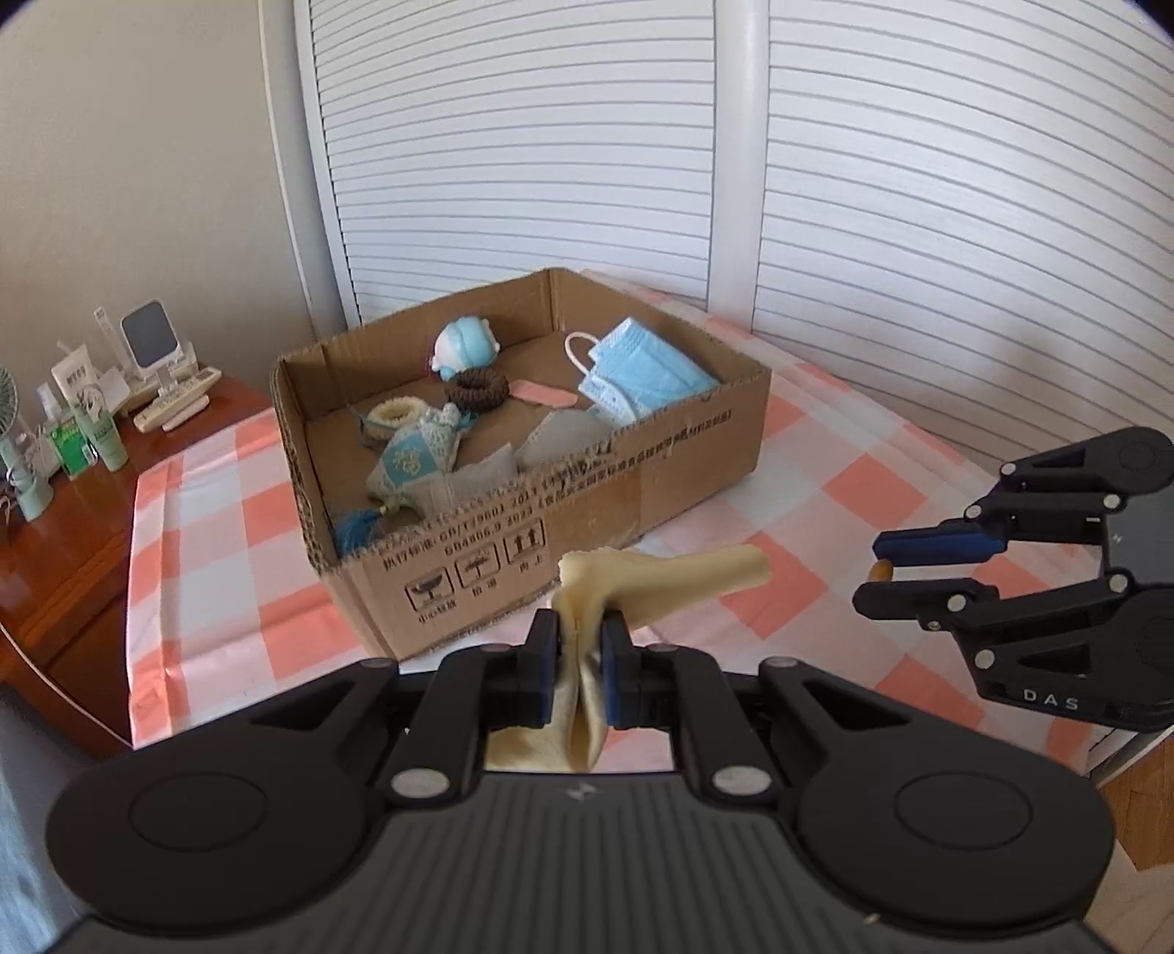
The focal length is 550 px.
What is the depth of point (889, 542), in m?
0.21
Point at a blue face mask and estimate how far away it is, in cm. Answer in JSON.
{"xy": [646, 379], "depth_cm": 29.6}
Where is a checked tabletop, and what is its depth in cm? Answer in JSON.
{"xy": [213, 507], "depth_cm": 34.3}
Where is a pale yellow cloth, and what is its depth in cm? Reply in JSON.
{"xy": [661, 584], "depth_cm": 16.6}
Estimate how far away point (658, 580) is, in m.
0.17
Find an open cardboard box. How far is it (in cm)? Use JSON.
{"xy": [588, 514], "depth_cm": 26.3}
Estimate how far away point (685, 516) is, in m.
0.32
